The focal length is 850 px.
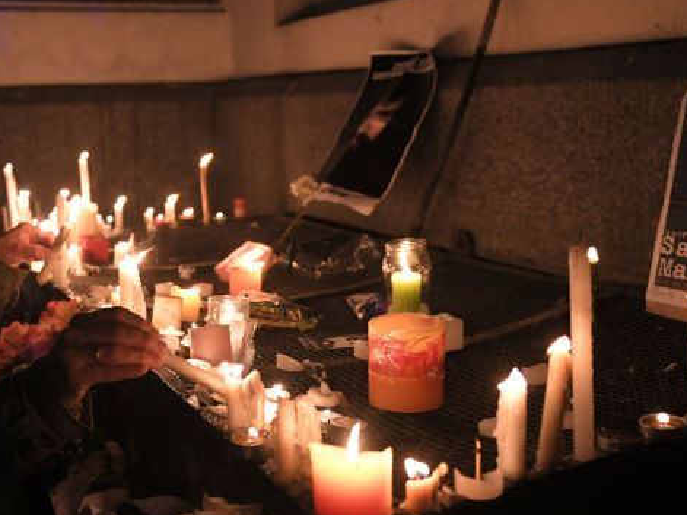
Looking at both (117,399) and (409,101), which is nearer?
(117,399)

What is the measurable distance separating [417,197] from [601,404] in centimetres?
242

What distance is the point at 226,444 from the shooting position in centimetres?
205

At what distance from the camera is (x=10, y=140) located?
6170 millimetres

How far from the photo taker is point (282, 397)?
2.14 metres

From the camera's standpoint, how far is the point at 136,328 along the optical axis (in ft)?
5.62

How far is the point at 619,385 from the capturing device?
8.29 feet

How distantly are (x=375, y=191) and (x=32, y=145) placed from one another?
10.1 feet

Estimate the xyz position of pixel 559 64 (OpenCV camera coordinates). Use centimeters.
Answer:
(95, -85, 377)

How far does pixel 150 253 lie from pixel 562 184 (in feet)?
7.08

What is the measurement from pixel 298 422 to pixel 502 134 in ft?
8.40

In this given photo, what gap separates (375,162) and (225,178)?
8.11ft

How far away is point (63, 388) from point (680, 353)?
1975mm

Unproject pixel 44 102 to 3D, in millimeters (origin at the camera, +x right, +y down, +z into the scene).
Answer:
(-2261, -1170, 6257)

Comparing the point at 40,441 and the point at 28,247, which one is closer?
the point at 40,441

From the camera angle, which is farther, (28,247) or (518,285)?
(518,285)

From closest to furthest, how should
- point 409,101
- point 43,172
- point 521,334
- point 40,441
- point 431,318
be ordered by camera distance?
point 40,441
point 431,318
point 521,334
point 409,101
point 43,172

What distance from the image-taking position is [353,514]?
163cm

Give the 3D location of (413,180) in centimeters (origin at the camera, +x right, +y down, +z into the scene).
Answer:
(38, -43, 468)

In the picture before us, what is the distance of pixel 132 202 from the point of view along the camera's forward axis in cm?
670

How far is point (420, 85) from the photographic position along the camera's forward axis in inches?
175

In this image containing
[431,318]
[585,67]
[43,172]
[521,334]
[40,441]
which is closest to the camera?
[40,441]

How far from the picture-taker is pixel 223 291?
391 cm
